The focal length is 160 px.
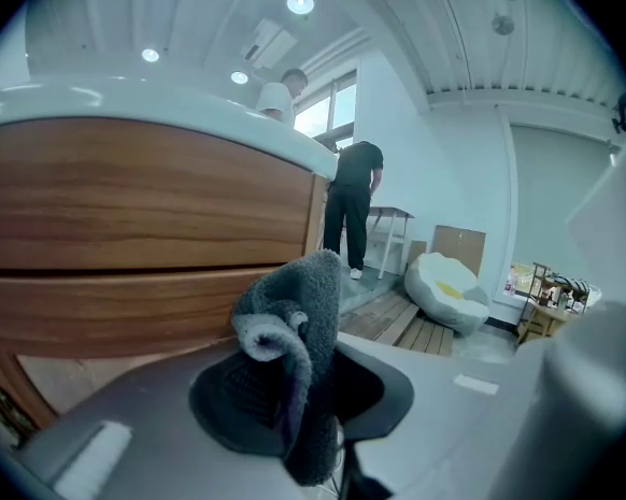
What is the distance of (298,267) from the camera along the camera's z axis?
0.10 metres

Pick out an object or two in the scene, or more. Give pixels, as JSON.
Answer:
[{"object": "grey cloth", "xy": [299, 337]}]

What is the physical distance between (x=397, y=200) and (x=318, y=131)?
118.96 inches

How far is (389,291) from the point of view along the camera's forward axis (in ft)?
5.11

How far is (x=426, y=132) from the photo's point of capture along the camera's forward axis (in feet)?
5.92

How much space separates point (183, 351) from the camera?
2.89 inches

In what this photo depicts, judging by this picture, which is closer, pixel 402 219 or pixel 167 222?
pixel 167 222

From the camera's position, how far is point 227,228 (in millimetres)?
84

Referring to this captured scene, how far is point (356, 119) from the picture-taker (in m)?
2.60

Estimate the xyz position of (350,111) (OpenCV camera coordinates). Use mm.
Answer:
(894, -3161, 3035)

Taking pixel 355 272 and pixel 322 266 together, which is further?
pixel 355 272

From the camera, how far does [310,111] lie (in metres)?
3.96

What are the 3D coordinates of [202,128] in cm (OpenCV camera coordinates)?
(-5.7, -6.5, 6.3)

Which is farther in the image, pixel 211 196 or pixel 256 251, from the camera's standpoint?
pixel 256 251

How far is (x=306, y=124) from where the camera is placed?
13.383 feet

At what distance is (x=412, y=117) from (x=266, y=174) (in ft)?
10.22

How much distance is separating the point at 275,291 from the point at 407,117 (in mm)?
3185

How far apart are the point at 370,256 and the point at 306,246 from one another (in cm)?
231.6
